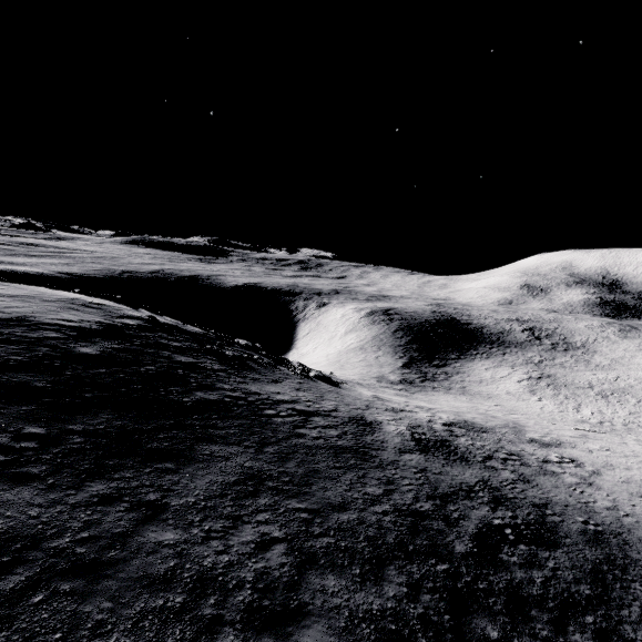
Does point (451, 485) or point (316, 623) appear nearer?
point (316, 623)

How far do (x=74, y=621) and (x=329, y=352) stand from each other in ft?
225

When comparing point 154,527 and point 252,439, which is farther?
point 252,439

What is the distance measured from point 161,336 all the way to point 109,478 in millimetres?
14080

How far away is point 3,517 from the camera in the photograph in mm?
7750

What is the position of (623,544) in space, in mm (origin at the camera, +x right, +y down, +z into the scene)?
(11991, 8929, 13766)

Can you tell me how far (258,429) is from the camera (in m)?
14.8

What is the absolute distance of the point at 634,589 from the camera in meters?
11.5

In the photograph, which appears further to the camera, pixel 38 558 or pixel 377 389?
pixel 377 389

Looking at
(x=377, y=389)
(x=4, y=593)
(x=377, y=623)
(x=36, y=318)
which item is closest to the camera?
(x=4, y=593)

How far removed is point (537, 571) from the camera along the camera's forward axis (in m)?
11.2

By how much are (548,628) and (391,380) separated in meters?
43.3

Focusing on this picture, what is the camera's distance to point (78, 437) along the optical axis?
10935mm

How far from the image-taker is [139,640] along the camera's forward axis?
6.30 meters

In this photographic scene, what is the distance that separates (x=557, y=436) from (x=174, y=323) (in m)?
30.9

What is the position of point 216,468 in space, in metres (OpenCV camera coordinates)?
(-3.44, 4.92, 11.58)

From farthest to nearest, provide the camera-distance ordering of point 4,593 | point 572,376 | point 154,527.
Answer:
point 572,376 > point 154,527 > point 4,593

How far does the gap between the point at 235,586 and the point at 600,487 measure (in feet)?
64.5

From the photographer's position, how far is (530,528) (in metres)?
13.4

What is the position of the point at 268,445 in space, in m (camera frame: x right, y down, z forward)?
(-2.06, 4.98, 13.92)

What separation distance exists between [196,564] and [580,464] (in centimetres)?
2274

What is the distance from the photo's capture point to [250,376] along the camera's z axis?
69.2 feet

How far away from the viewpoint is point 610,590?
1116 cm
